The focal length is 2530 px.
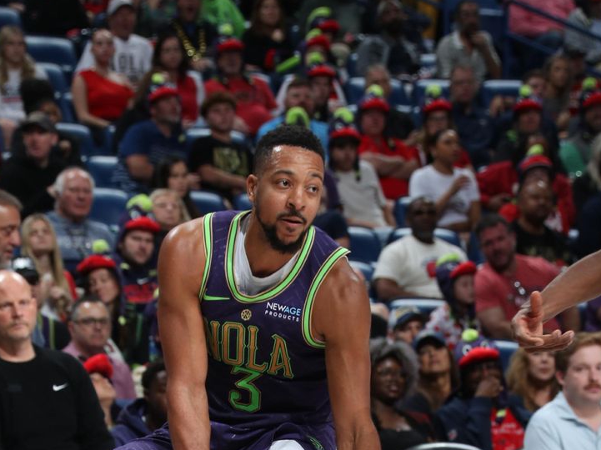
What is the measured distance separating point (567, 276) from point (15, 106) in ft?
40.3

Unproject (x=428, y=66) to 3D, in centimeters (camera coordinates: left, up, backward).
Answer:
(-126, 156, -2488)

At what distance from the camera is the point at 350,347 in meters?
7.66

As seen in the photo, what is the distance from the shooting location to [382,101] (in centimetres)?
2038

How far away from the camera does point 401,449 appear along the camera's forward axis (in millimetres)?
12522

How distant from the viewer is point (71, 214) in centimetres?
1611

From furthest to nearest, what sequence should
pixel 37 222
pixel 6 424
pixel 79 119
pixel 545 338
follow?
pixel 79 119, pixel 37 222, pixel 6 424, pixel 545 338

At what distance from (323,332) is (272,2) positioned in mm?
15436

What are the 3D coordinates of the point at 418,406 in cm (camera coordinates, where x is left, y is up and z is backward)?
(-65, -101, -1408)

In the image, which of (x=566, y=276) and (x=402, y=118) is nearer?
(x=566, y=276)

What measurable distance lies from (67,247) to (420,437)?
12.9 ft

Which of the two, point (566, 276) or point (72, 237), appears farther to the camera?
point (72, 237)

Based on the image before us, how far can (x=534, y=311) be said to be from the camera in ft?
23.0

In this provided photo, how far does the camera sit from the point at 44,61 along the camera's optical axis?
70.2 feet

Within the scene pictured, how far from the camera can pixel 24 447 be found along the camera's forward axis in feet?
34.1

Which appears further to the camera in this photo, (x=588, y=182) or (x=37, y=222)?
(x=588, y=182)

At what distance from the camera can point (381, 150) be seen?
20.6m

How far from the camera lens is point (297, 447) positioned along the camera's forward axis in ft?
25.2

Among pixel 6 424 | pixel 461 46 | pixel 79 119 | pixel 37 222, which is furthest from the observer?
pixel 461 46

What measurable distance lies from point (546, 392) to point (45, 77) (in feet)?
21.9

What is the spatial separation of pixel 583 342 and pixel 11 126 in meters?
7.75

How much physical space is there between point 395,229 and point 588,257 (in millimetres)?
11345

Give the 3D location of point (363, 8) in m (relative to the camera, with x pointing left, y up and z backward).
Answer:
(-0.63, 2.16, -25.24)
